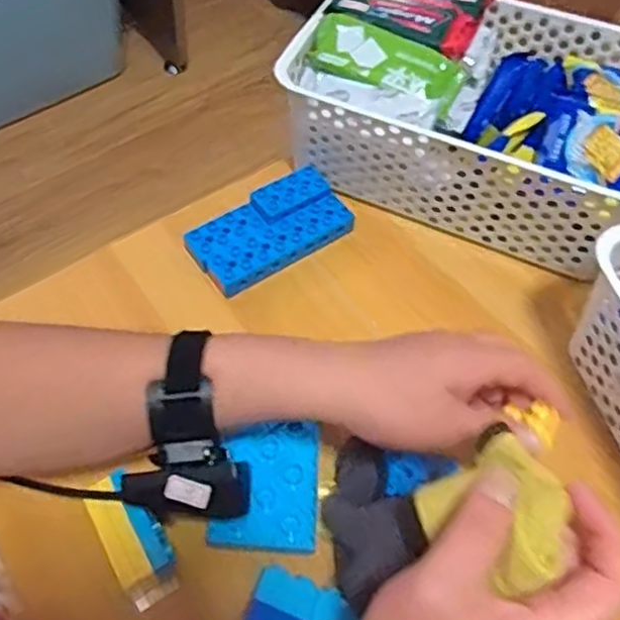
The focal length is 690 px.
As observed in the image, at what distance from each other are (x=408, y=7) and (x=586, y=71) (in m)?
0.161

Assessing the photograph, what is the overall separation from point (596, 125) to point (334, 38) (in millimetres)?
214

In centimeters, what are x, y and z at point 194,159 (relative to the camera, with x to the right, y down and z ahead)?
(-22.6, -29.6, 129.4)

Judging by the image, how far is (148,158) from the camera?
1285 mm

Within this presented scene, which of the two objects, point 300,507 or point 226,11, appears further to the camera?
point 226,11

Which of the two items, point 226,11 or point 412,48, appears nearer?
point 412,48

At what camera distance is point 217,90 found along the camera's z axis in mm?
1404

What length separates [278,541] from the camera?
0.423 meters

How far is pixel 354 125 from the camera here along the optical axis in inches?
20.66

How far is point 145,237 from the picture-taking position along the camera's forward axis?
575 mm

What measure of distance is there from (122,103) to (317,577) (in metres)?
1.150

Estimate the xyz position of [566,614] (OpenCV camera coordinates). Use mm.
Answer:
(102, 120, 298)

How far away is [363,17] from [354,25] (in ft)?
0.042

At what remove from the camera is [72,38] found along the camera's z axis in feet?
4.011

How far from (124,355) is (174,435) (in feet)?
0.170

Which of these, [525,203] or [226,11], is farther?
[226,11]

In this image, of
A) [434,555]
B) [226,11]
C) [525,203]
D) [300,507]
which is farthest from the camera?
[226,11]

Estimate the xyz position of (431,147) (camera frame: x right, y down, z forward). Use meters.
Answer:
(0.090, -0.123, 0.510)

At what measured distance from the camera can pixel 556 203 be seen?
504 mm

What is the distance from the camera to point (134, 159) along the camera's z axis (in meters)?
1.283

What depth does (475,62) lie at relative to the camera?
0.602m

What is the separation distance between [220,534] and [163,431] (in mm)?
83

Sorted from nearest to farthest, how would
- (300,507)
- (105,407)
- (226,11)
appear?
1. (105,407)
2. (300,507)
3. (226,11)
